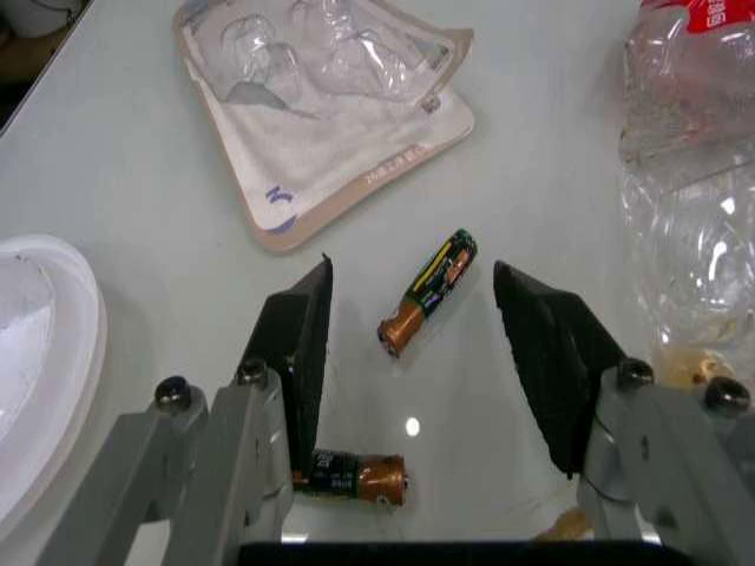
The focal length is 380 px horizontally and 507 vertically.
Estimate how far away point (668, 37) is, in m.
0.140
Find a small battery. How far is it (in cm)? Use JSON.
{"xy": [426, 294], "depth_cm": 12.8}
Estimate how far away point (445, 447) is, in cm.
11.2
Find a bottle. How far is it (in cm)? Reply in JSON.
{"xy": [695, 177], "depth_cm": 13.8}
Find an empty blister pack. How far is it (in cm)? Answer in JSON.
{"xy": [325, 112], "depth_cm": 18.1}
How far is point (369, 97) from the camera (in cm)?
18.3
